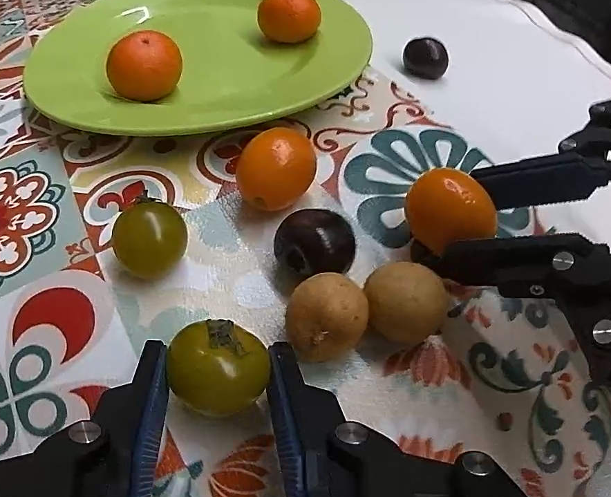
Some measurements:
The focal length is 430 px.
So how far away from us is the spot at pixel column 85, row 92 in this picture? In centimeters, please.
19.8 centimeters.
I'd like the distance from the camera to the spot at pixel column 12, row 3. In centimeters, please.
33.9 centimeters.
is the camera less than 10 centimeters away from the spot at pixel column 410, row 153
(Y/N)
N.
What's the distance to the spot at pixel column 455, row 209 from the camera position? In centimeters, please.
14.3 centimeters.
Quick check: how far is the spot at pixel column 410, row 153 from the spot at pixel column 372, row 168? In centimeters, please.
2.6 centimeters.
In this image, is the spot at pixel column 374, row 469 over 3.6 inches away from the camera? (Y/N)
N.
